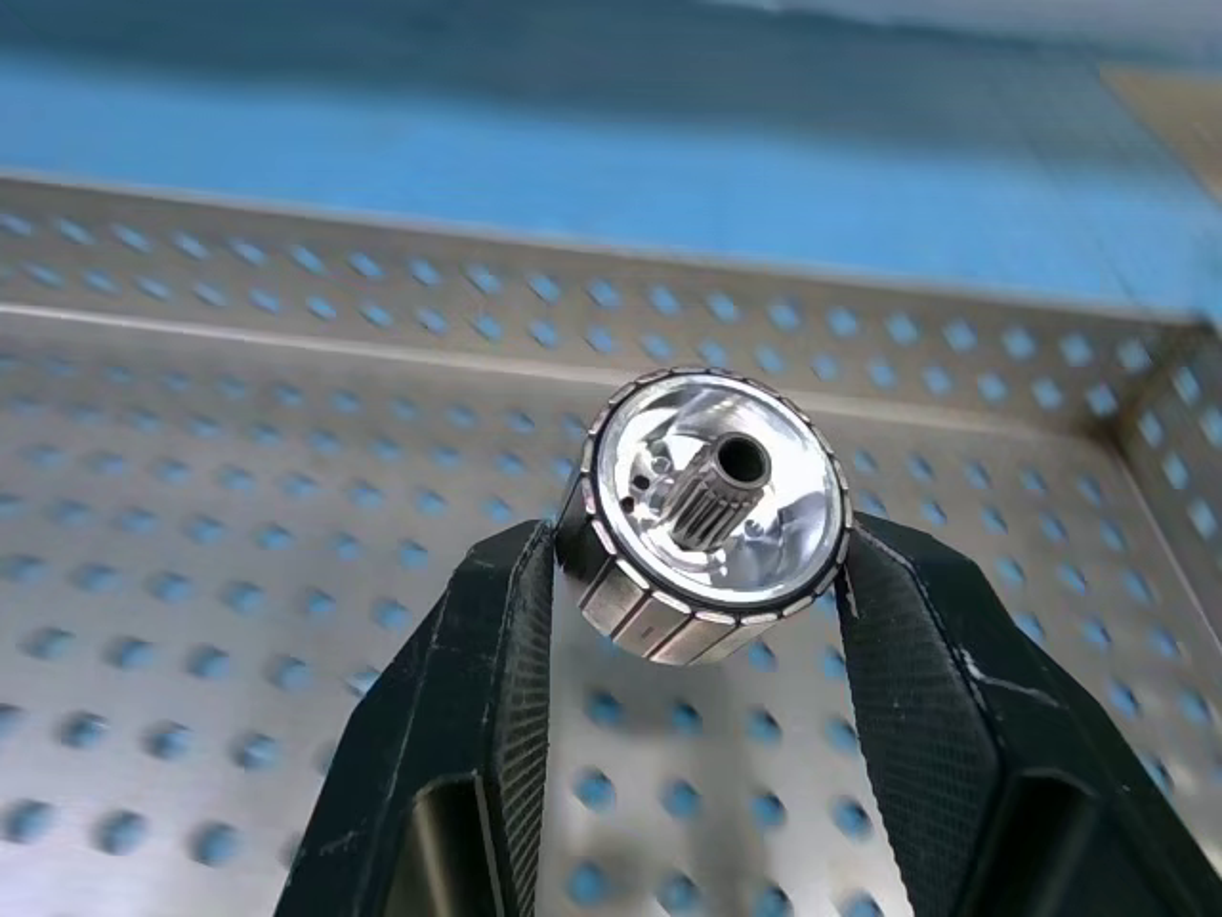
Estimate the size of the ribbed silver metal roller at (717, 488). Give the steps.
True size: about 4.2 cm
Opposite edges: (660, 662), (753, 381)
Size in pixels = sqrt((753 - 660)^2 + (662 - 381)^2) = 296 px
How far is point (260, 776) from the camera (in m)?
0.125
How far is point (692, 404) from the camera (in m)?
0.104
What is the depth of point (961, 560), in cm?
8.1
